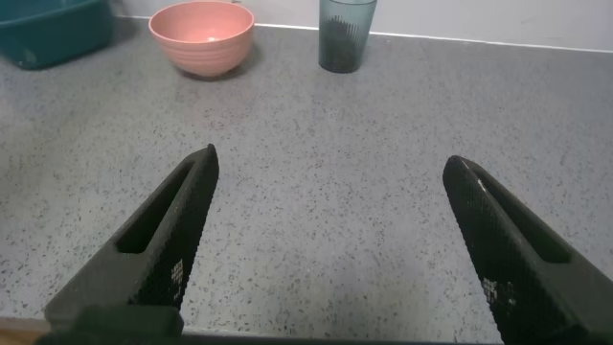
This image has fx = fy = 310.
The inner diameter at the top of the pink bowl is 0.134m.
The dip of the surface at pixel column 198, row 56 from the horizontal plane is 73°.
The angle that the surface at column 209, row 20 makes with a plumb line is 15°.
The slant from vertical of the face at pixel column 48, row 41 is 19°.
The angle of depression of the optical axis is 47°.
